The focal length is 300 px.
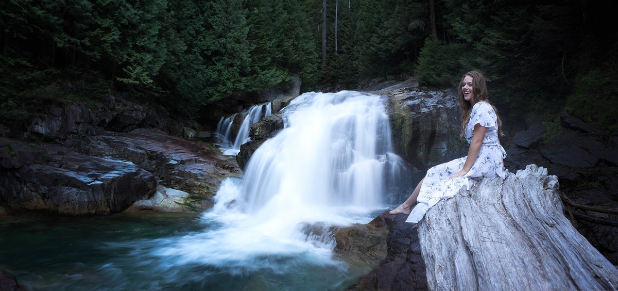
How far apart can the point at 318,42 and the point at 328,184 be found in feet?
79.0

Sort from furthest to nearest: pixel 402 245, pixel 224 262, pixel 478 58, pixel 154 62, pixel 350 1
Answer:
pixel 350 1
pixel 154 62
pixel 478 58
pixel 224 262
pixel 402 245

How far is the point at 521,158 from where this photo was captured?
7.93 m

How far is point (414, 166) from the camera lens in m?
9.92

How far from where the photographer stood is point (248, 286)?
4.69m

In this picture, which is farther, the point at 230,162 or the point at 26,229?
the point at 230,162

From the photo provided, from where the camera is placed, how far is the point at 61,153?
8242 millimetres

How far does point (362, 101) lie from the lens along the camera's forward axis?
12117 mm

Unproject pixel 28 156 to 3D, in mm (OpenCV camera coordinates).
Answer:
(-7084, 266, 7613)

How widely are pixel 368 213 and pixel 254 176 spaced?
3731mm

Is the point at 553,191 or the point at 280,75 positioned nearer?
the point at 553,191

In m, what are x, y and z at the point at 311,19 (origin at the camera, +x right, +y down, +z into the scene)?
(0.29, -12.76, 30.72)

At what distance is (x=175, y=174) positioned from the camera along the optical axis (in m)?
9.45

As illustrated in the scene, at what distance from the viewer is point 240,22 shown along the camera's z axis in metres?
17.2

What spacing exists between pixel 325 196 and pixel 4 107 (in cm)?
921

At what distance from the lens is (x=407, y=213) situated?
151 inches

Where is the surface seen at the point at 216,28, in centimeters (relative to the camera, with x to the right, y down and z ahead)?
(-505, -640, 1648)

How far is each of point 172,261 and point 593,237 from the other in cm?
640

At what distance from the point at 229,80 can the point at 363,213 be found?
11346 mm

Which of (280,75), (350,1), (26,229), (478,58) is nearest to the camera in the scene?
(26,229)

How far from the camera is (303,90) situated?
22.0m

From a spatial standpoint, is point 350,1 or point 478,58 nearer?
point 478,58

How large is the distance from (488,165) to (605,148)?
5.63 metres
